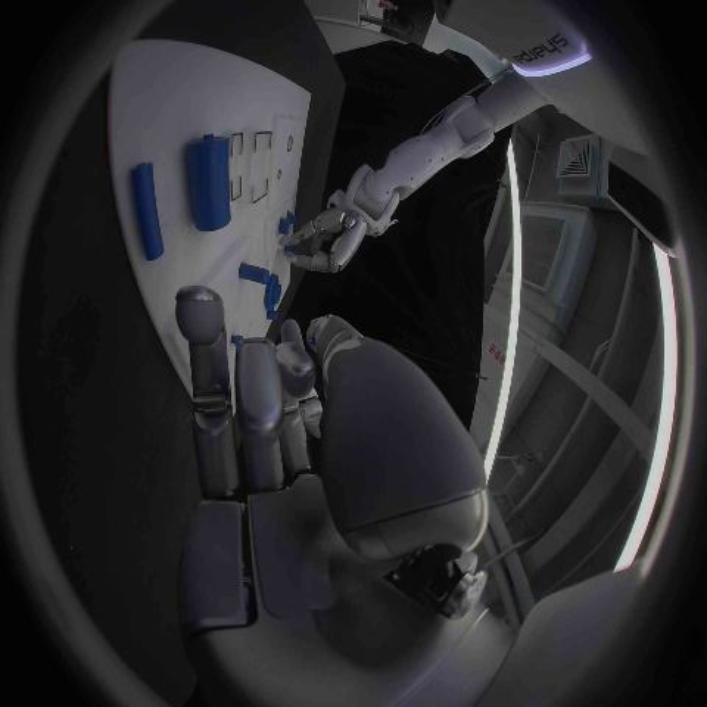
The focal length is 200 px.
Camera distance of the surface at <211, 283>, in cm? about 16.2 centimetres
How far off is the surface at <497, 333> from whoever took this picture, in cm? about 249.6 centimetres
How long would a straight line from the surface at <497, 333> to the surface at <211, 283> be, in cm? about 333.7 centimetres
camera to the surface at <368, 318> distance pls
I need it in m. about 0.963 metres
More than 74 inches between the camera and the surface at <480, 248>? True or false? false
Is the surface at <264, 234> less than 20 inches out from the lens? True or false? true
